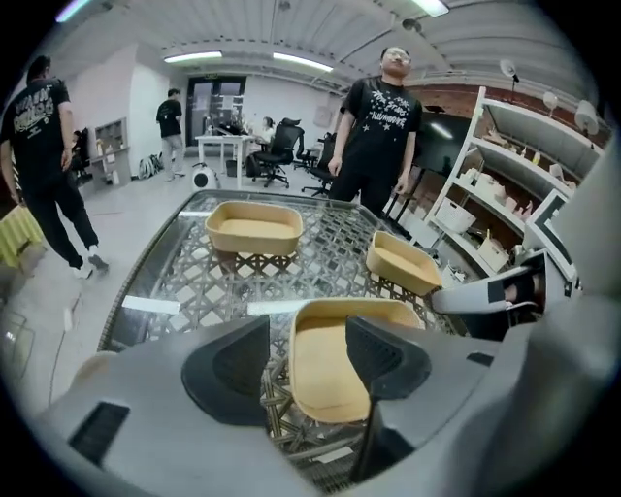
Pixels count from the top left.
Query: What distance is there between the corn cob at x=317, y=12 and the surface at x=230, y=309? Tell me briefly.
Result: I can't spot any corn cob.
Query: Where in the image can you see a standing person?
Result: x=380, y=125
Query: What depth would a depth sensor at the camera report for the surface at x=364, y=265? Tell me briefly.
Result: The depth is 31.5 centimeters.
